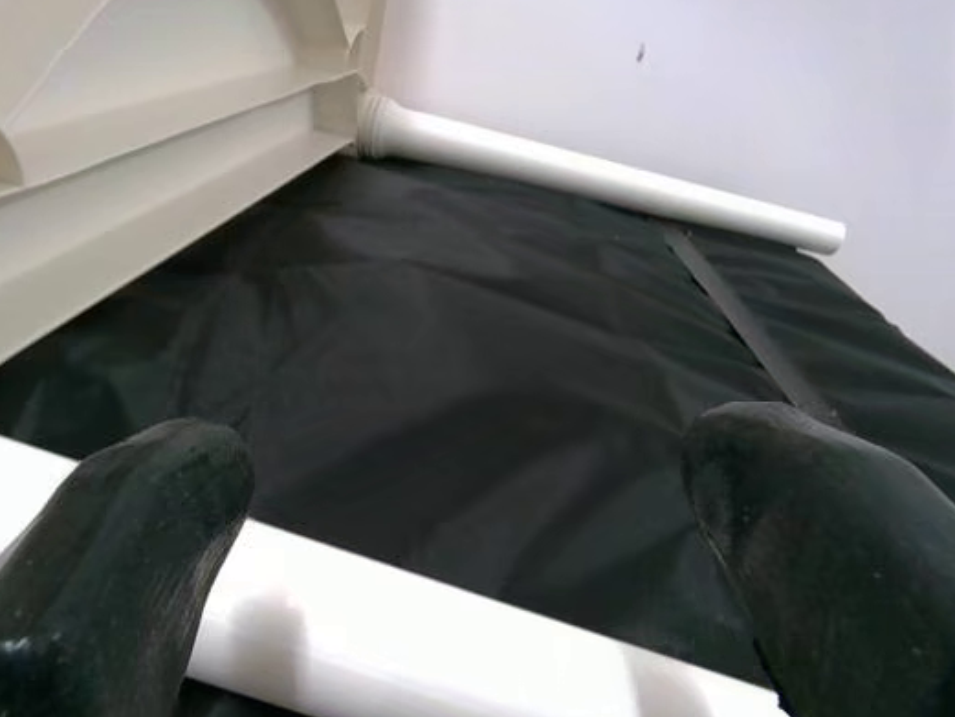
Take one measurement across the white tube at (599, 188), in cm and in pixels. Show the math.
Actual size ~ 36.2 cm
Edge pixels: (361, 122), (828, 252)
Size in pixels = sqrt((828 - 361)**2 + (252 - 122)**2) = 485 px
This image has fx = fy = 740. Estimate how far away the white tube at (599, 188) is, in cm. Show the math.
Distance from the camera = focal length * actual size / size in pixels = 740 * 36.2 / 485 = 55.2 cm
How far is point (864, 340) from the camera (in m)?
0.391
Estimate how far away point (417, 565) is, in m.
0.174
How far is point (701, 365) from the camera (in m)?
0.317
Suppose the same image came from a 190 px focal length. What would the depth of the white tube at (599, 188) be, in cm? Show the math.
Distance from the camera = focal length * actual size / size in pixels = 190 * 36.2 / 485 = 14.2 cm
